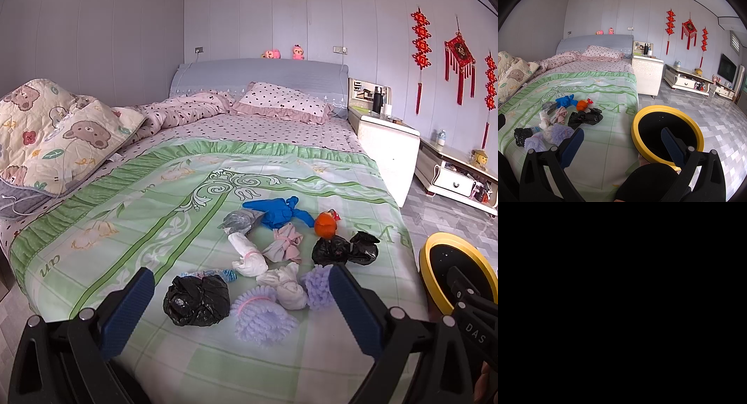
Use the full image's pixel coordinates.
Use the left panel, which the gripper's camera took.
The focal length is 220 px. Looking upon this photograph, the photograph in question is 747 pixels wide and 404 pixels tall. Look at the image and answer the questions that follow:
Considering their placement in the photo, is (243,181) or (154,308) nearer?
(154,308)

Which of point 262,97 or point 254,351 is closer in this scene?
point 254,351

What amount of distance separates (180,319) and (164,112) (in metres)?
1.340

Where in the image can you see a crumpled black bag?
(344, 249)

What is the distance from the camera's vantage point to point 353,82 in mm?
1762

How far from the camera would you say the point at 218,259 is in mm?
351

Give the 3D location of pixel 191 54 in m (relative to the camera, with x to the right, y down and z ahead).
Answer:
(-0.743, -1.977, 2.306)

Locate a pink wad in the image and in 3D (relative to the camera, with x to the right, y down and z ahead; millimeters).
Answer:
(284,244), at (58, 70, 348)

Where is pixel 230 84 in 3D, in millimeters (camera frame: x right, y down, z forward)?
(-188, -1250, 2042)

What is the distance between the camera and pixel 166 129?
1.314m

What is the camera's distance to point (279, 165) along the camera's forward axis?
72.4cm

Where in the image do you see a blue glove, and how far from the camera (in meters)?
[277,209], 0.436 meters

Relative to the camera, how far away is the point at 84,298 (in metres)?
0.236

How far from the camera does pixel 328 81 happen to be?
70.55 inches

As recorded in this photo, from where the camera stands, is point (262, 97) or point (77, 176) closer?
point (77, 176)

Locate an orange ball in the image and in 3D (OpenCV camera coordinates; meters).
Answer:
(326,224), at (0.147, 0.042, 0.392)

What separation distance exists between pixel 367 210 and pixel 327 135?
856mm

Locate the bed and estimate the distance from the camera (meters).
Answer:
(156, 186), 0.591 meters

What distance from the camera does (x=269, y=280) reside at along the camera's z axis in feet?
0.941

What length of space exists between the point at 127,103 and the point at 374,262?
2.323 meters

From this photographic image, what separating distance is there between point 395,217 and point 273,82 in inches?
75.39

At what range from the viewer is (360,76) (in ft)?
6.099
